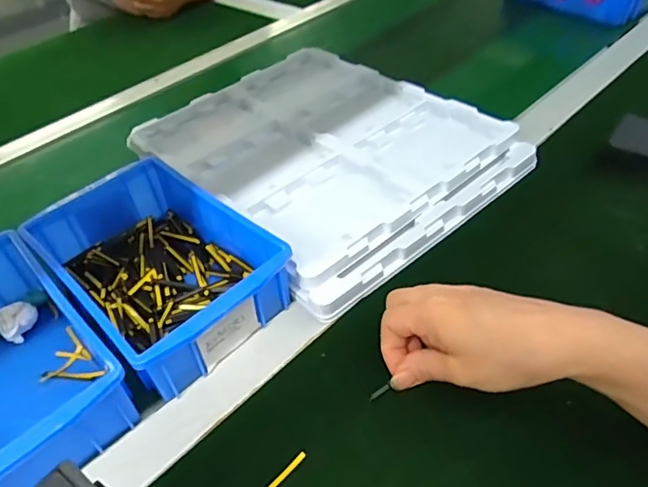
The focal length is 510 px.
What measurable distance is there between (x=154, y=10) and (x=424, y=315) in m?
0.827

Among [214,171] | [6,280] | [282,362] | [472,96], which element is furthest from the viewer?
[472,96]

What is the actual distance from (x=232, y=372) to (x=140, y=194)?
0.691 feet

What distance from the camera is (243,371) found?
1.226 ft

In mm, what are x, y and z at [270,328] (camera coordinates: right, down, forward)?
(-42, 67, 401)

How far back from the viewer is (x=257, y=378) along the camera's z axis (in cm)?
37.0

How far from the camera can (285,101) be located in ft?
2.035

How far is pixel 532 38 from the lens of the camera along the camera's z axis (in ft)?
3.229

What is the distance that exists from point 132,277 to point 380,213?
21.9 centimetres

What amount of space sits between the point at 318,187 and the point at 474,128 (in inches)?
7.43

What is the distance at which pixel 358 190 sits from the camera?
48.0 centimetres

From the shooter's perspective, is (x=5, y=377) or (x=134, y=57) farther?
(x=134, y=57)

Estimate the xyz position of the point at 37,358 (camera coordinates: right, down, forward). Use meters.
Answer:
(-0.224, 0.090, 0.395)

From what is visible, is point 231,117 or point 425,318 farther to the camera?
point 231,117

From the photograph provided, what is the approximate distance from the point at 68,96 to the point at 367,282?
54.4 cm

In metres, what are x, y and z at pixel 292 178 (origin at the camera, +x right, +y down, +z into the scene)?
(-0.031, -0.063, 0.500)

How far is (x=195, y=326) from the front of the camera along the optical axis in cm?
33.2

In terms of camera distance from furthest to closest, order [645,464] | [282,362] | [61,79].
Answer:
[61,79]
[282,362]
[645,464]

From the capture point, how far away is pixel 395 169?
19.43 inches

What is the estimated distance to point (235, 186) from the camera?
1.626 ft

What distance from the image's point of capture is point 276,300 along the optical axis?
1.320 ft

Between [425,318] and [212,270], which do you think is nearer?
[425,318]

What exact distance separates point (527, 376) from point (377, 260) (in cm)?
16.1
